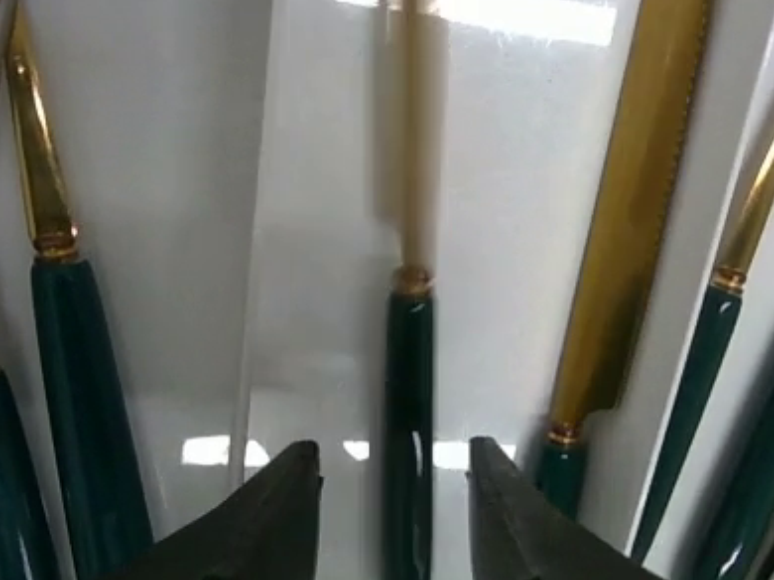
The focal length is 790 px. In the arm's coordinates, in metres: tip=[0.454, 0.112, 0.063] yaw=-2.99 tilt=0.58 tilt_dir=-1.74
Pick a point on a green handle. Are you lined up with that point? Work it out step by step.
Green handle: at (409, 449)
Where the gripper would land: (375, 411)
Offset right in the picture ≈ 0.007 m
Offset up in the picture ≈ -0.008 m
Picture right, in the arm's axes = (cos(yaw), sin(yaw)) = (cos(-2.99), sin(-2.99)) = (-0.989, -0.151)
Picture up, in the arm's axes = (-sin(yaw), cos(yaw)) = (0.151, -0.989)
Move = offset right × picture right + offset up × picture up = 0.007 × (-0.989, -0.151) + (-0.008) × (0.151, -0.989) = (-0.008, 0.007) m
New position = tip + move = (0.454, 0.112) + (-0.008, 0.007) = (0.446, 0.119) m
Length of the move = √((-0.008)² + 0.007²) = 0.011 m
Lined up (within 0.02 m)? 0.011 < 0.02, so yes
